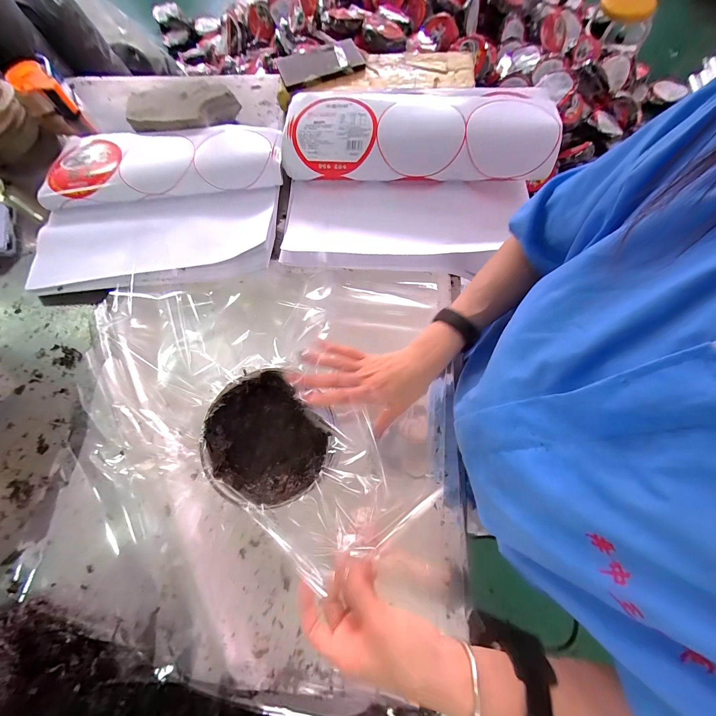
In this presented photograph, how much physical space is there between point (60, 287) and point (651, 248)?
2.599ft

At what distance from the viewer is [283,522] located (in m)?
0.381

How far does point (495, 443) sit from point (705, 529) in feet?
0.452

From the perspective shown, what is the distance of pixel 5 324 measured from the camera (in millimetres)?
557

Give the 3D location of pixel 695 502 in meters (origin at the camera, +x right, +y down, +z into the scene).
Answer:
(0.176, 0.075, 0.160)

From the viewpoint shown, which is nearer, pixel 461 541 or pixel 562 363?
pixel 562 363

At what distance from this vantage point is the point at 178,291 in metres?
0.536

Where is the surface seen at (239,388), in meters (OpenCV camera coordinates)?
(-0.175, 0.045, 0.454)

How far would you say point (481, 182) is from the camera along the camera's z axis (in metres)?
0.581

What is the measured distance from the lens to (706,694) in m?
0.170

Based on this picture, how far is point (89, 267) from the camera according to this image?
1.795ft

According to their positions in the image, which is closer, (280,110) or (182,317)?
(182,317)

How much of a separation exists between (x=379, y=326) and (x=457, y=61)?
1.953 feet

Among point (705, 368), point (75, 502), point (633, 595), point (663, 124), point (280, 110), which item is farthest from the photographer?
point (280, 110)

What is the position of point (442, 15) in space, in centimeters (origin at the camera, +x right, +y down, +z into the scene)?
(28.3, -114.5, 102.4)

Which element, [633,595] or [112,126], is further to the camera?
[112,126]

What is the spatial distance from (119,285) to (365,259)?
0.437m

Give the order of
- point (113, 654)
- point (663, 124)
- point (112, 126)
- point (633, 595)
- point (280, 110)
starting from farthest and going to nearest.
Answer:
point (112, 126)
point (280, 110)
point (113, 654)
point (663, 124)
point (633, 595)

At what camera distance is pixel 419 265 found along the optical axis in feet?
1.753

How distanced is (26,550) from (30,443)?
0.155 metres

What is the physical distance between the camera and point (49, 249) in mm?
561

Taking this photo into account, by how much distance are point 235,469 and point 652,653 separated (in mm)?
439

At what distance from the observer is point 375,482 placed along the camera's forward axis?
0.368 meters
